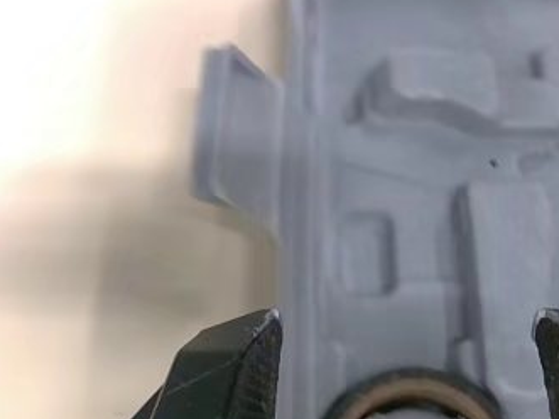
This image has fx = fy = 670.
What's the z-distance of pixel (358,141) from the camera? Give it in centimetres. Leave out the unit.
17.2
How far does pixel (124,355) lie from the point of view of this shot? Give it in centimetres. Leave out the unit.
15.3
If you stretched a string from pixel (230,232) straight to pixel (358,141), how long would it be? Give it in centimetres. Leave out the unit.
4.0
Find the depth of pixel (316,144). Give it in centimetres. Leave out the unit.
16.8
